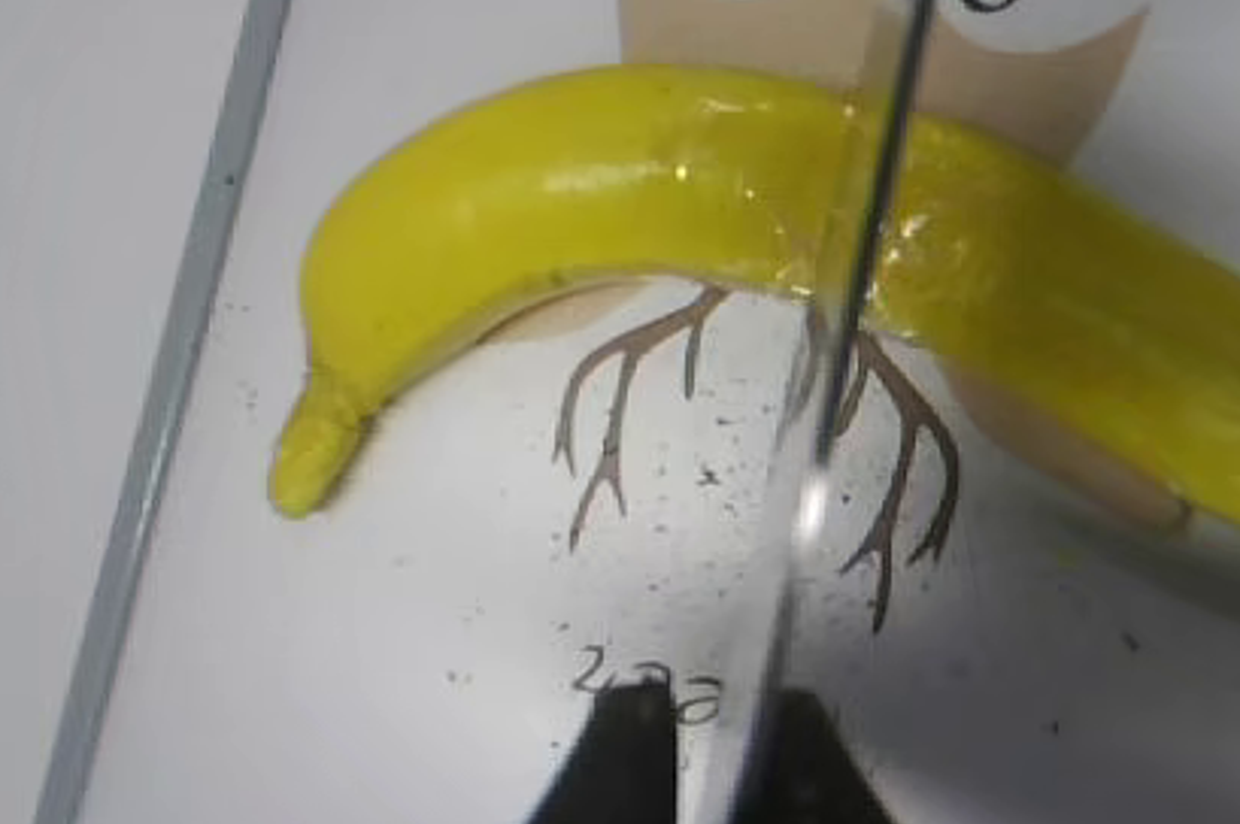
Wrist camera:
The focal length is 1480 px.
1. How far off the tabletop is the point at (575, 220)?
about 0.033m
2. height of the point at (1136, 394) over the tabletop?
about 0.030m
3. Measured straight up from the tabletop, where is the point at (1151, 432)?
about 0.029m
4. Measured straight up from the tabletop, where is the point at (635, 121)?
about 0.035m
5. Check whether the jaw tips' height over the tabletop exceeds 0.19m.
no
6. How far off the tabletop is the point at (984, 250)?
about 0.032m
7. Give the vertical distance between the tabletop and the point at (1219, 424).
about 0.030m
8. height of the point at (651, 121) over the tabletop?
about 0.035m
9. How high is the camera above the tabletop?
about 0.248m
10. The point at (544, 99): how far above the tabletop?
about 0.033m
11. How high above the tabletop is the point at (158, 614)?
about 0.000m
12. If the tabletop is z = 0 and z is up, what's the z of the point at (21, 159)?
about 0.000m
